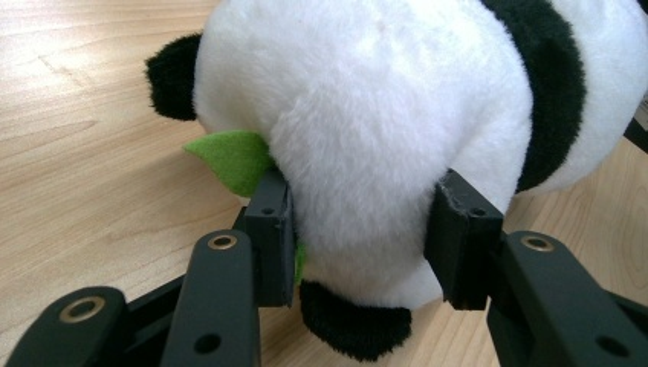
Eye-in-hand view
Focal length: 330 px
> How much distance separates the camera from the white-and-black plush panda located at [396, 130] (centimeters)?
9.3
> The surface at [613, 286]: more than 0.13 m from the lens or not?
Yes
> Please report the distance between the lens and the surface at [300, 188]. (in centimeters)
9.0
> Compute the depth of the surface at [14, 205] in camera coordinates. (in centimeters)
12.4
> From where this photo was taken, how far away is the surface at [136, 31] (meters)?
0.202
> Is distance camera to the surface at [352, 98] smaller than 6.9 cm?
No
